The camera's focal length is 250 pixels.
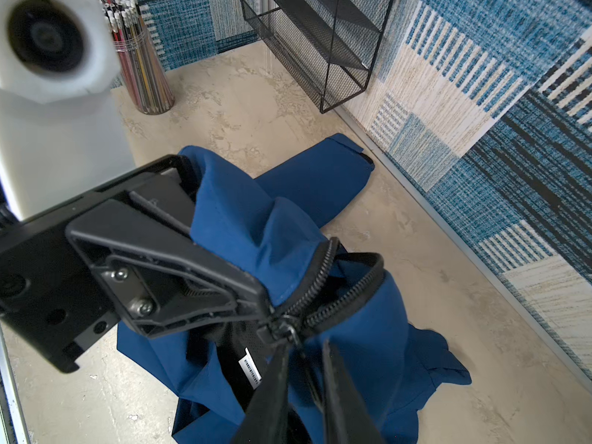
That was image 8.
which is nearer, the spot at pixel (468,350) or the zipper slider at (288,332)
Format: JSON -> {"answer": "zipper slider at (288,332)"}
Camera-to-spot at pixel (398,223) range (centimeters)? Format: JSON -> {"answer_cm": 50.7}
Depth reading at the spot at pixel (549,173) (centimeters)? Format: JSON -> {"answer_cm": 35.3}
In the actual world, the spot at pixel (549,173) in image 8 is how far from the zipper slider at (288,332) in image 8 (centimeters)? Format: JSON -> {"answer_cm": 47.4}
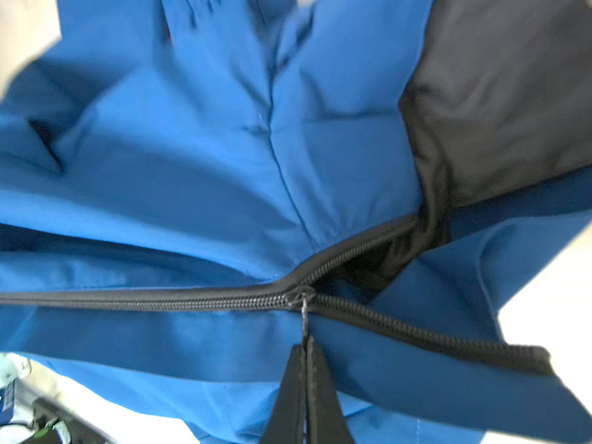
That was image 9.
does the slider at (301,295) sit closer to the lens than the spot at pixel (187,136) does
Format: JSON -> {"answer": true}
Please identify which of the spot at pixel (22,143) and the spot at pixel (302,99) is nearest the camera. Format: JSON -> {"answer": "spot at pixel (302,99)"}
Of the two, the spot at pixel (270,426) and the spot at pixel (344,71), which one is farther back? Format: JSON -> {"answer": "spot at pixel (344,71)"}
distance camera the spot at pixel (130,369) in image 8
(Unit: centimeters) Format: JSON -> {"answer_cm": 37.8}
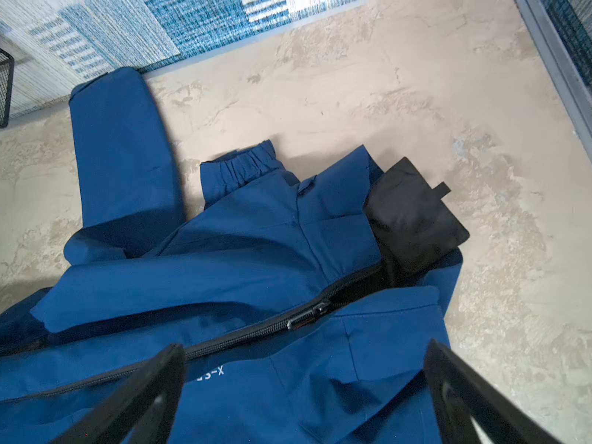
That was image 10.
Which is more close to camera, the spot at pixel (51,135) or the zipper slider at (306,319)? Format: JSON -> {"answer": "zipper slider at (306,319)"}
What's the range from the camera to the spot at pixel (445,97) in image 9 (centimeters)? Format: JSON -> {"answer_cm": 14.8}
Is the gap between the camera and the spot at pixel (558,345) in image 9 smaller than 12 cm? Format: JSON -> {"answer": false}
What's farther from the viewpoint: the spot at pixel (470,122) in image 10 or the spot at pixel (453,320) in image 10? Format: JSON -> {"answer": "spot at pixel (470,122) in image 10"}
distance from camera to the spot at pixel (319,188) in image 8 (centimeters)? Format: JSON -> {"answer_cm": 50.6}
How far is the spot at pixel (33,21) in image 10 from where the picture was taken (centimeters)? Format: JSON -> {"answer_cm": 40.3}
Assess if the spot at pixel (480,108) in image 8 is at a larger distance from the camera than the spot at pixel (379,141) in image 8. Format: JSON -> {"answer": false}
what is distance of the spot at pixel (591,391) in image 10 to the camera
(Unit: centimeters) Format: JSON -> {"answer_cm": 21.7}
